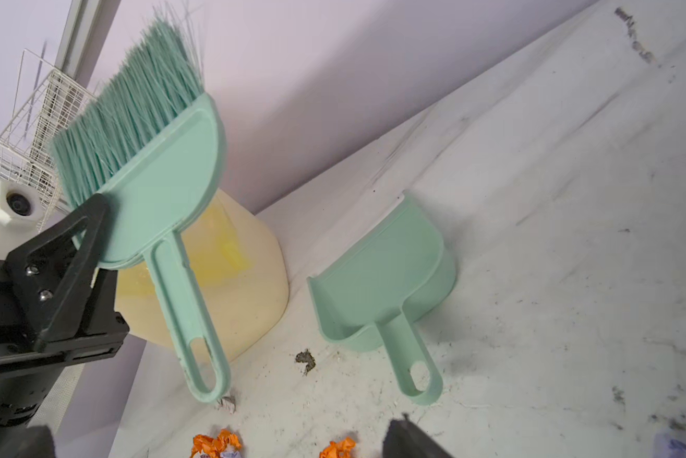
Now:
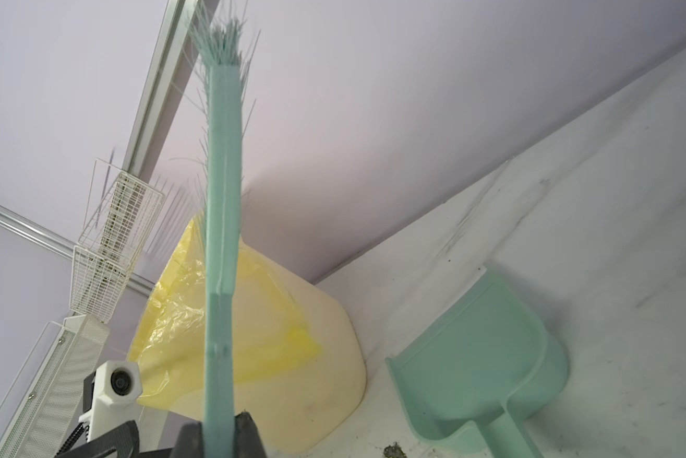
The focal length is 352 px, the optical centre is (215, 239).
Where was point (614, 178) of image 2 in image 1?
[521, 115]
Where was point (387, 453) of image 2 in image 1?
[299, 358]
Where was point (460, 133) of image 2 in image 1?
[401, 67]
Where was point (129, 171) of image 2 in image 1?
[63, 70]
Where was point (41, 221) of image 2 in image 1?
out of view
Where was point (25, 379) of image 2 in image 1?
out of view
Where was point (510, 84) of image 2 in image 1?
[452, 19]
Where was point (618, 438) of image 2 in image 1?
[483, 330]
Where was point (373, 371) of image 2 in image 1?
[295, 290]
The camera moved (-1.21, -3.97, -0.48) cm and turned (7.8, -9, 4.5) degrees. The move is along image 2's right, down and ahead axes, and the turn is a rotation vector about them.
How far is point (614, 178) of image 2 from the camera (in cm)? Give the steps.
In image 1: (521, 115)
Lens distortion: small, but non-square pixels can throw off triangulation
Estimated depth ≈ 28.5 cm
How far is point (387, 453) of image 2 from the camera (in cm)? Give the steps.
In image 1: (299, 358)
Lens distortion: small, but non-square pixels can throw off triangulation
Estimated depth ≈ 36.7 cm
